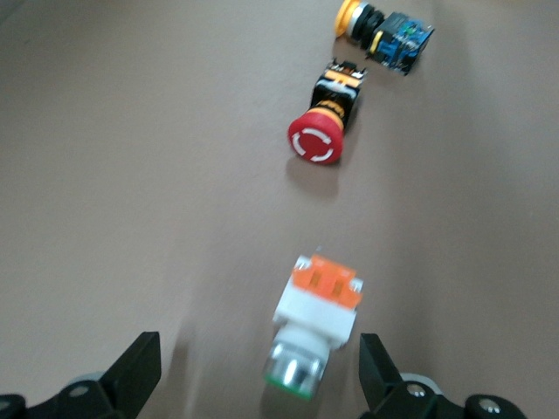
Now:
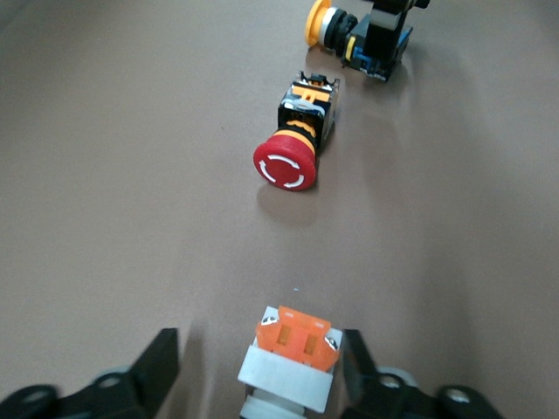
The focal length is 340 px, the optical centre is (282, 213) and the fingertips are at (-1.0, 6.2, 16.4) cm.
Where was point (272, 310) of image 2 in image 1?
[305, 258]
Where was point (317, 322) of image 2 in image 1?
[344, 270]
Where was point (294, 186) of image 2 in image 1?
[321, 160]
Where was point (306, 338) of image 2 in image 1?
[334, 282]
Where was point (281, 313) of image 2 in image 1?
[314, 260]
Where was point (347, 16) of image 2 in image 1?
[375, 12]
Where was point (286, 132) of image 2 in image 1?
[319, 110]
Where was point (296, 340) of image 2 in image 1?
[326, 283]
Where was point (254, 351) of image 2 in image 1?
[289, 291]
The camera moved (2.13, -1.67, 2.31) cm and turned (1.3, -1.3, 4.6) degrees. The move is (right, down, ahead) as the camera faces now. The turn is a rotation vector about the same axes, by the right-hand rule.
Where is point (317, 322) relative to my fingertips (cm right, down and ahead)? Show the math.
In image 1: (344, 270)
Lens distortion: small
Corrected for the turn = (344, 270) rotated by (-1.3, 1.3, -4.6) degrees = (357, 273)
Shift in y = 273 - 322 = -49 px
Pixels from centre = 273 - 213 = 60 px
Depth = (focal length * move down - pixels from centre * move ahead) / shift = (340 * (-1.67) - 60 * 2.31) / (-49) = (-567.8 - 138.6) / (-49) = -706.4 / (-49) = 14.4 cm
Right of the camera = (x - centre x) * depth / focal length = (317 - 282) * 14.4 / 340 = 1.5 cm
Down from the camera = (y - centre y) * depth / focal length = (322 - 213) * 14.4 / 340 = 4.6 cm
Offset = (right, down, depth) - fingertips = (1.5, 4.6, 14.4) - (-1.0, 6.2, 16.4) = (2.5, -1.6, -2.0) cm
Between the fingers? maybe
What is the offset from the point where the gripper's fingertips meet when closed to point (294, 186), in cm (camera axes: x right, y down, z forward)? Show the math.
In image 1: (321, 160)
Lens distortion: small
Corrected for the turn = (321, 160) rotated by (-1.3, 1.3, -4.6) degrees = (325, 164)
Shift in x = 325 - 294 = 31 px
Pixels from centre = 325 - 282 = 43 px
Depth = (focal length * move right - pixels from centre * move ahead) / shift = (340 * 2.13 - 43 * 2.31) / 31 = (724.2 - 99.33) / 31 = 624.87 / 31 = 20.2 cm
Right of the camera = (x - centre x) * depth / focal length = (294 - 282) * 20.2 / 340 = 0.7 cm
Down from the camera = (y - centre y) * depth / focal length = (186 - 213) * 20.2 / 340 = -1.6 cm
Offset = (right, down, depth) - fingertips = (0.7, -1.6, 20.2) - (-1.0, 6.2, 16.4) = (1.7, -7.8, 3.8) cm
Between the fingers? no
